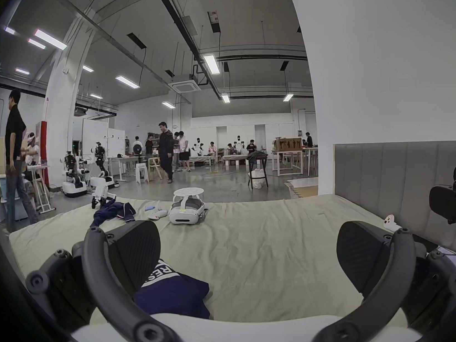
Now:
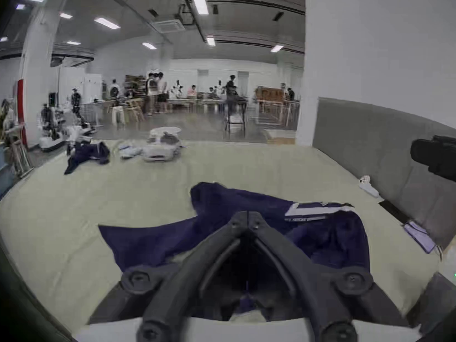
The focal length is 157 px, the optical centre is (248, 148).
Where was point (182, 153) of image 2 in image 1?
[207, 215]
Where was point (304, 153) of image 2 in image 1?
[327, 203]
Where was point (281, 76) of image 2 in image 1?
[296, 123]
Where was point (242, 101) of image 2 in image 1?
[262, 155]
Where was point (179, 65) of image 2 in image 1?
[198, 123]
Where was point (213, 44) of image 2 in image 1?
[228, 101]
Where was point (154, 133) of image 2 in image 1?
[178, 194]
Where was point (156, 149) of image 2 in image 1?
[181, 213]
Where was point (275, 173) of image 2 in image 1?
[299, 231]
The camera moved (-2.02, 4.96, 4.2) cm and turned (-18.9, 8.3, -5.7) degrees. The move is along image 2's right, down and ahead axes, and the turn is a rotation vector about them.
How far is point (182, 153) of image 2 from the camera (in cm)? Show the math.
Same point in image 1: (207, 215)
Lens distortion: too large to triangulate
Depth by eye: about 80.9 cm
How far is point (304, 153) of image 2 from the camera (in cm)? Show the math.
Same point in image 1: (327, 203)
Lens distortion: too large to triangulate
Depth by eye: about 98.4 cm
